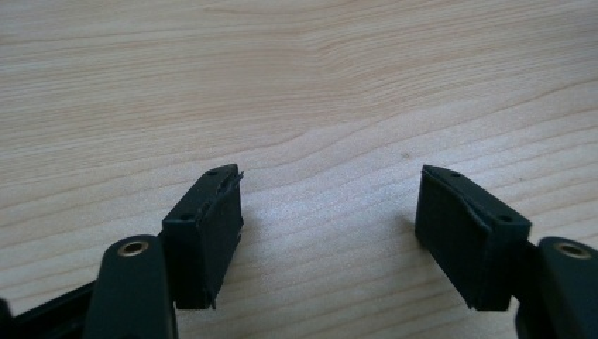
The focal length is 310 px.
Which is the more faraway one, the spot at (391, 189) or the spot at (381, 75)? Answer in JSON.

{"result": "spot at (381, 75)"}

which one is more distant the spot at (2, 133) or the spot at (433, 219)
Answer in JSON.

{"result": "spot at (2, 133)"}

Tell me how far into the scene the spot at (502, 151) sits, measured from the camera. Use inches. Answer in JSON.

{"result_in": 4.9}

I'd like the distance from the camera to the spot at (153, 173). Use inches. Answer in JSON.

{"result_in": 4.7}

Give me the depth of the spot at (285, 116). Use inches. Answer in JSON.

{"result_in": 5.3}

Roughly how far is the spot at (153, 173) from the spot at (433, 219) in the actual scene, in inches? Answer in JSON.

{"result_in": 4.0}

